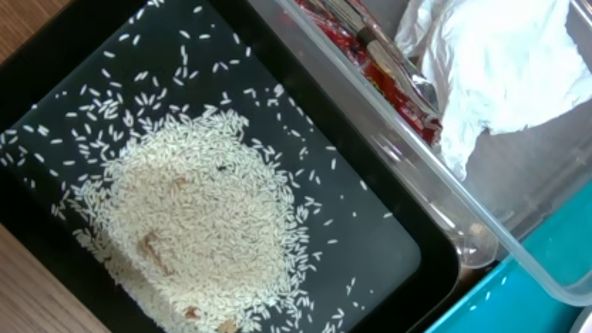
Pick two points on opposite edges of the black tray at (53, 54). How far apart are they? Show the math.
Real size: about 20.3 cm
Edge pixels: (90, 307), (325, 95)
Apparent size = sqrt((325 - 90)^2 + (307 - 95)^2) = 316 px
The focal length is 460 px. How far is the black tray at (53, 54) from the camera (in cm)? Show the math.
Depth = focal length * real size / apparent size = 460 * 20.3 / 316 = 29.6 cm
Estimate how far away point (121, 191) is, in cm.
30.1
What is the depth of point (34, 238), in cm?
28.6
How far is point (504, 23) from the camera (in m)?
0.282
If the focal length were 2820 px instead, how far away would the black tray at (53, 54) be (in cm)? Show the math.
Depth = focal length * real size / apparent size = 2820 * 20.3 / 316 = 181.2 cm
